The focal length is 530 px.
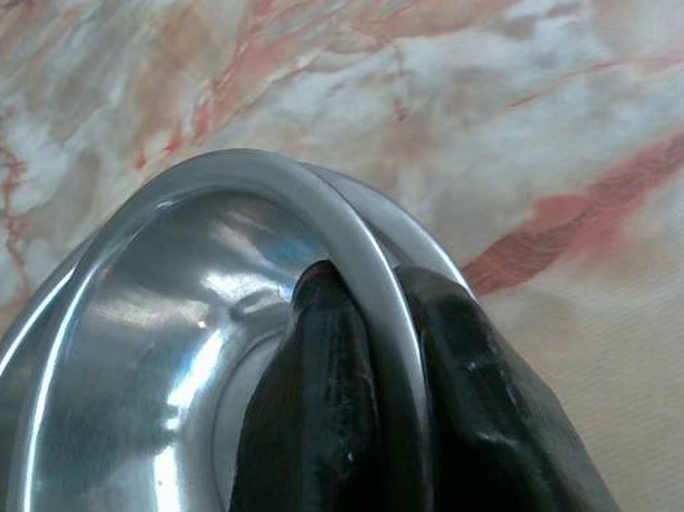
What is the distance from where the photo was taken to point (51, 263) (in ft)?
0.841

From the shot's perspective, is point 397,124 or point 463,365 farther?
point 397,124

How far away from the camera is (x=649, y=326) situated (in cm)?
11.9

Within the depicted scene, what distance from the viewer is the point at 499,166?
0.157 m

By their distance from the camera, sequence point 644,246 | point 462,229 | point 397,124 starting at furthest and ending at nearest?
point 397,124, point 462,229, point 644,246

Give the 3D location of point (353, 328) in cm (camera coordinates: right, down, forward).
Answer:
(0.1, 1.0, 6.9)

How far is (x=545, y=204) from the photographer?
14.5 centimetres

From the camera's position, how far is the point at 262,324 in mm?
148

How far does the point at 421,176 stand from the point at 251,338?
0.241ft

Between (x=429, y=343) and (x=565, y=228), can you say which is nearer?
(x=429, y=343)

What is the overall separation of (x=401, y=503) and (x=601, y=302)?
8.5cm

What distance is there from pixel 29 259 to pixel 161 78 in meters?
0.121

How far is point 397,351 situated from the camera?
69 millimetres

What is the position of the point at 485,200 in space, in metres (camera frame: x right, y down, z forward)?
(0.041, -0.016, 0.154)

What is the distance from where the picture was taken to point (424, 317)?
0.234 ft

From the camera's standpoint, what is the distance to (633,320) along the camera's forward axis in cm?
12.1

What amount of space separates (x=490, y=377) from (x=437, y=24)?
0.569 feet

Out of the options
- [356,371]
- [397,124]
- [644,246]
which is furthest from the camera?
[397,124]

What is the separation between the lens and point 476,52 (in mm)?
184

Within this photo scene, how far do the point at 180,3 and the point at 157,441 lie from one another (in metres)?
0.284

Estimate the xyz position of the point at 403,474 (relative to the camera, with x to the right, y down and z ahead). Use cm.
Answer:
(0.7, 2.6, 6.4)

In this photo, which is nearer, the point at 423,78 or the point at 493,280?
the point at 493,280

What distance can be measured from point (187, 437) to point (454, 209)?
3.95 inches
